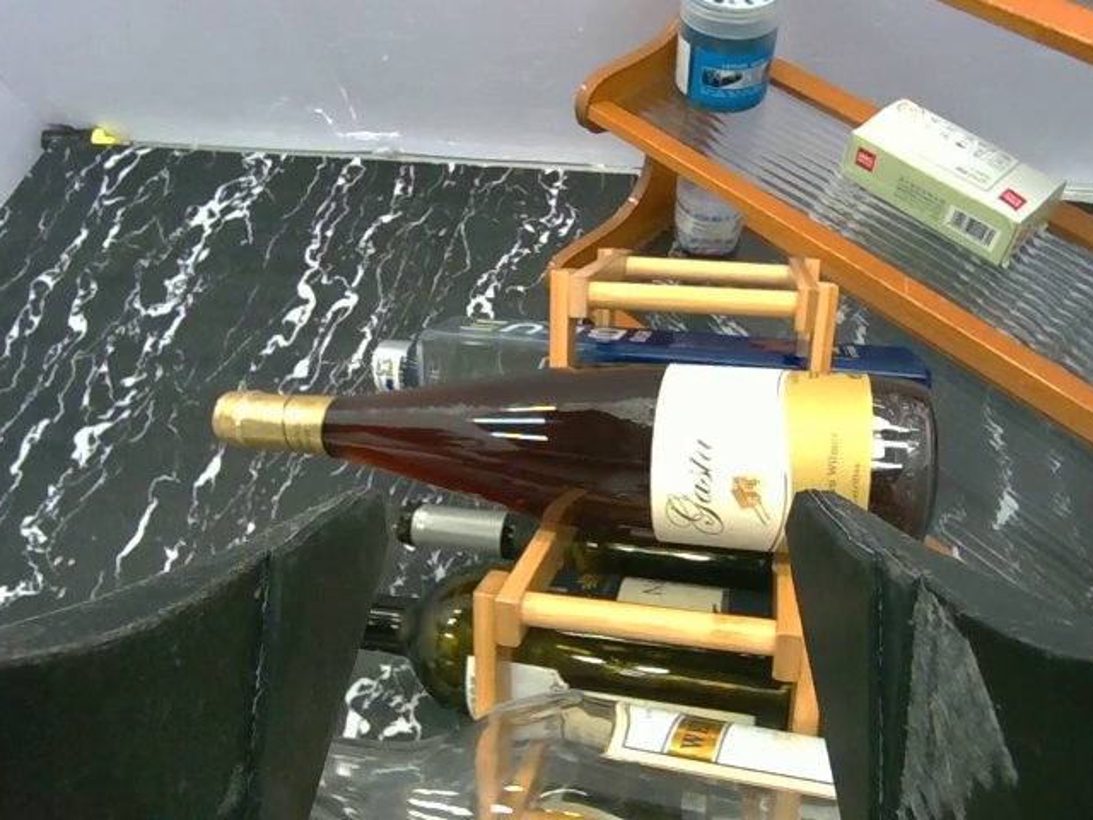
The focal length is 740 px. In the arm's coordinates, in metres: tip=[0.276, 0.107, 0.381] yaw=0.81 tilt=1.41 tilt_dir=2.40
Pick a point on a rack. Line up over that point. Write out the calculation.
Rack: at (670, 624)
Where the gripper would land: (652, 664)
Gap right in the image ~ 0.008 m
Gap up in the image ~ 0.012 m
Image right, in the arm's axes = (cos(yaw), sin(yaw)) = (cos(0.81), sin(0.81)) = (0.689, 0.724)
Image up, in the arm's axes = (-sin(yaw), cos(yaw)) = (-0.724, 0.689)
Move = gap right * image right + gap up * image up = 0.008 * (0.689, 0.724) + 0.012 * (-0.724, 0.689) = (-0.003, 0.014) m
Target = tip + move = (0.276, 0.107) + (-0.003, 0.014) = (0.273, 0.121) m
Length of the move = sqrt((-0.003)**2 + 0.014**2) = 0.014 m
Already lined up (within 0.02 m)? 0.014 < 0.02, so yes
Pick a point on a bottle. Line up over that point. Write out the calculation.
Bottle: at (584, 441)
Where the gripper would land: (652, 664)
Gap right in the image ~ -0.022 m
Gap up in the image ~ 0.083 m
Image right, in the arm's axes = (cos(yaw), sin(yaw)) = (cos(0.81), sin(0.81)) = (0.689, 0.724)
Image up, in the arm's axes = (-sin(yaw), cos(yaw)) = (-0.724, 0.689)
Move = gap right * image right + gap up * image up = -0.022 * (0.689, 0.724) + 0.083 * (-0.724, 0.689) = (-0.075, 0.041) m
Target = tip + move = (0.276, 0.107) + (-0.075, 0.041) = (0.201, 0.148) m
Length of the move = sqrt((-0.075)**2 + 0.041**2) = 0.085 m
Already lined up (within 0.02 m)? 0.085 >= 0.02, so no
